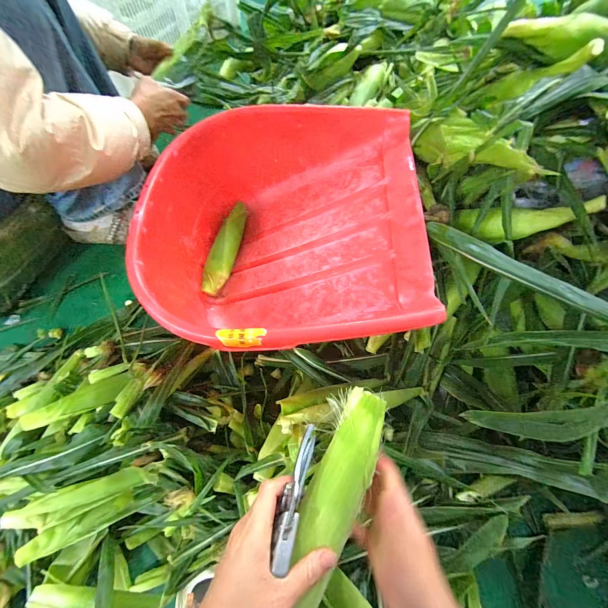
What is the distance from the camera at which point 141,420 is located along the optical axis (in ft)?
1.286

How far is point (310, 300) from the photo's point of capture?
491 millimetres

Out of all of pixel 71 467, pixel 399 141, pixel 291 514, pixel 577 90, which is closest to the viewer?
pixel 291 514

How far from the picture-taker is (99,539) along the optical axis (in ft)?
1.355

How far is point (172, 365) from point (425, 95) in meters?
0.653

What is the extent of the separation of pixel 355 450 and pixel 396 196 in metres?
0.391

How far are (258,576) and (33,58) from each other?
656 millimetres

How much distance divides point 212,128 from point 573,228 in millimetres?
629

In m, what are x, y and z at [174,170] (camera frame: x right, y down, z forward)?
(-0.237, -0.245, 0.510)

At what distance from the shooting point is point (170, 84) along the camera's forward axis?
0.583 metres

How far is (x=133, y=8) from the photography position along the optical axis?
0.765 meters

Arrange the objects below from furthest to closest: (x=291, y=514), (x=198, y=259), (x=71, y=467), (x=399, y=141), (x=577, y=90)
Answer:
(x=198, y=259)
(x=399, y=141)
(x=71, y=467)
(x=577, y=90)
(x=291, y=514)

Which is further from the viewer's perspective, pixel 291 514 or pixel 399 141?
pixel 399 141

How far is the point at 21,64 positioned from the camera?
0.321m

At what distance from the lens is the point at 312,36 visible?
2.367 feet

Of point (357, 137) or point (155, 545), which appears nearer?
point (155, 545)

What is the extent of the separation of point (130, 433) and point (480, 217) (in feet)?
2.087

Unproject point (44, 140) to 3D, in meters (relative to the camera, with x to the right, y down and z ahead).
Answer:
(-0.321, -0.202, 0.343)

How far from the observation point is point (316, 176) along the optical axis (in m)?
0.595

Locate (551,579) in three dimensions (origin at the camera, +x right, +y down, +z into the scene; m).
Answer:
(0.397, 0.442, 0.445)

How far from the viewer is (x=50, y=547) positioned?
385 mm

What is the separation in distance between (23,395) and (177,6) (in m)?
1.133

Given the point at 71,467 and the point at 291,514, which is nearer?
the point at 291,514
